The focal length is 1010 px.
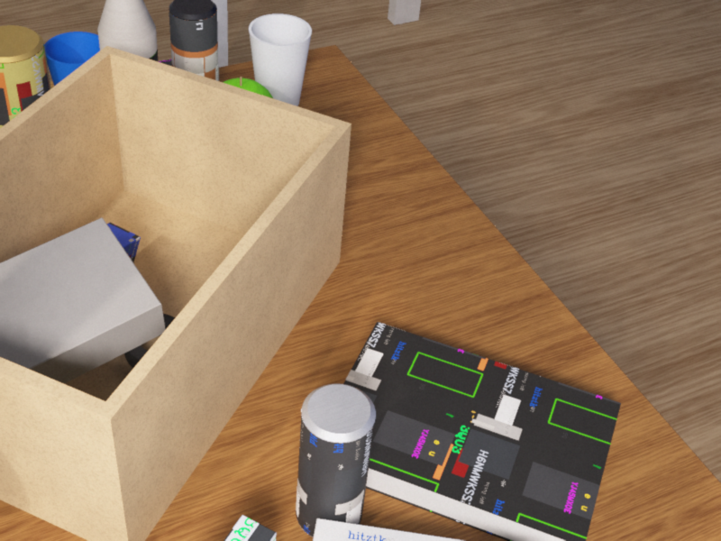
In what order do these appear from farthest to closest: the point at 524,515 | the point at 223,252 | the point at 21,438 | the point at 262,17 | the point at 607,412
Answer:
the point at 262,17 → the point at 223,252 → the point at 607,412 → the point at 524,515 → the point at 21,438

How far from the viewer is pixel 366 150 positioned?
1172mm

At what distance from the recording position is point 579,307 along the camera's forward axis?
91.45 inches

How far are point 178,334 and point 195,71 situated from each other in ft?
1.704

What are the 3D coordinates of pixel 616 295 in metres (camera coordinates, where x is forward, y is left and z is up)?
(2.364, -0.599, -0.058)

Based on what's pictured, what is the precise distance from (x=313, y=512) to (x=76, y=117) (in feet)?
1.447

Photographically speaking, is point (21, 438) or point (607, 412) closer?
point (21, 438)

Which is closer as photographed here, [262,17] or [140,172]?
[140,172]

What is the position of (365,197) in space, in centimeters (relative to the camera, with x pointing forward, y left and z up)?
(110.8, -0.5, 8.1)

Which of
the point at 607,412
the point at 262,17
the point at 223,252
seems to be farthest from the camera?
the point at 262,17

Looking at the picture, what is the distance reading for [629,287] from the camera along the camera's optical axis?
7.834ft

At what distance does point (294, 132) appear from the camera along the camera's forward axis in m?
0.932

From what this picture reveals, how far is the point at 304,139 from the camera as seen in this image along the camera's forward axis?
3.058 ft

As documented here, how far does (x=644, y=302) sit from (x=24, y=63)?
1667mm

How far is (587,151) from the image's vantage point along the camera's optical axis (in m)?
2.782

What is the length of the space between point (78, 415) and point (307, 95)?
671 mm

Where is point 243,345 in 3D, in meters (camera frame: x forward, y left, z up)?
(0.841, 0.097, -0.063)

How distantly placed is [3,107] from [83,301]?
40.1 centimetres

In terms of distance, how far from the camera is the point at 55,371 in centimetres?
77.6

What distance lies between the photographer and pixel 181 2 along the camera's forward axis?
1121 millimetres

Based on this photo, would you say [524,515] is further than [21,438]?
Yes

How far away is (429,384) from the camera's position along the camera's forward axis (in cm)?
87.9

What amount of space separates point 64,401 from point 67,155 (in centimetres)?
36.4
